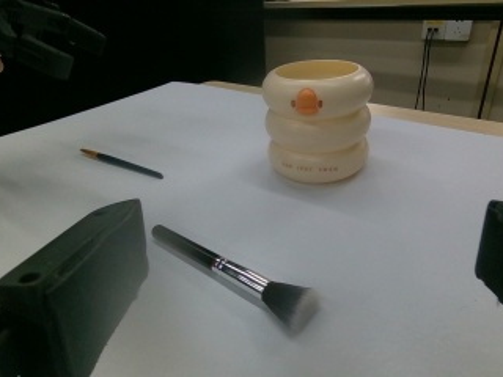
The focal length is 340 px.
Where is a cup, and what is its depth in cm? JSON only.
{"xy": [318, 121], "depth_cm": 29.2}
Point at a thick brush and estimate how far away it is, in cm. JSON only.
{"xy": [233, 275], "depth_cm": 22.4}
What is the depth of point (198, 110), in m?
0.546
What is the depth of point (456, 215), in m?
0.273
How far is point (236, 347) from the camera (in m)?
0.189
